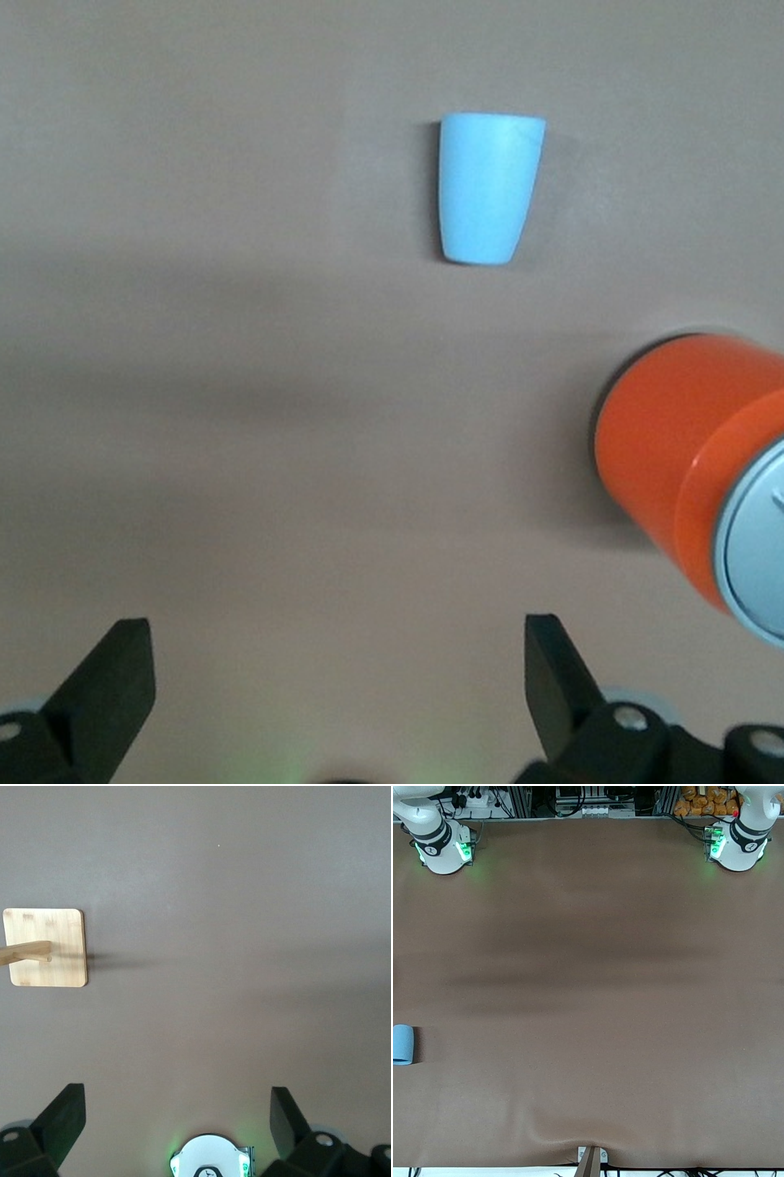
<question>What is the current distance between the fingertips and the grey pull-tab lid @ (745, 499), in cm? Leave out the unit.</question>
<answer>30.8</answer>
